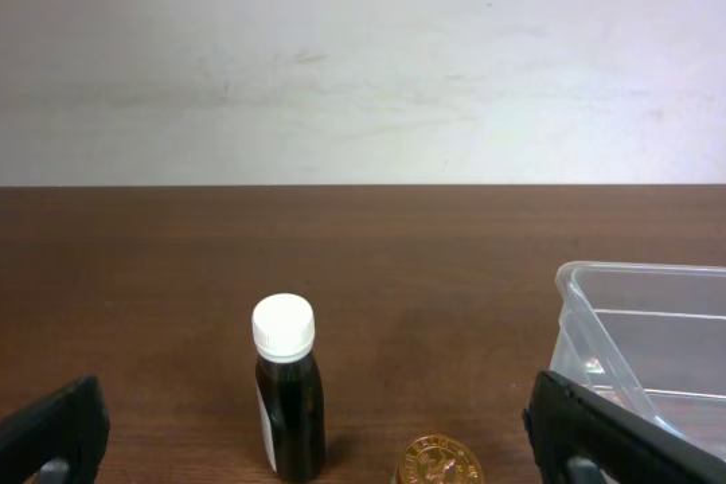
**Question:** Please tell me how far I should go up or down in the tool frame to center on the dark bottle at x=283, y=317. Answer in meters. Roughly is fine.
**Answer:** down by 0.05 meters

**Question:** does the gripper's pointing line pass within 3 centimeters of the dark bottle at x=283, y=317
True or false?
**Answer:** false

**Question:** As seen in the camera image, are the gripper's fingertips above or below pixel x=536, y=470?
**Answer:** above

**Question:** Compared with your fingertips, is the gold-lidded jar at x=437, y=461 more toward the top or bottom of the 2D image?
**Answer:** bottom

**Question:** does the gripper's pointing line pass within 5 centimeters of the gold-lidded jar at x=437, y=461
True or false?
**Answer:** false

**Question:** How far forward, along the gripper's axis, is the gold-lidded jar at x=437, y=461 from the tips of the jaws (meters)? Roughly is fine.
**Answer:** 0.07 meters

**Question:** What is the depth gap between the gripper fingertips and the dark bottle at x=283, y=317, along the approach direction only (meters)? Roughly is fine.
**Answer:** 0.10 meters

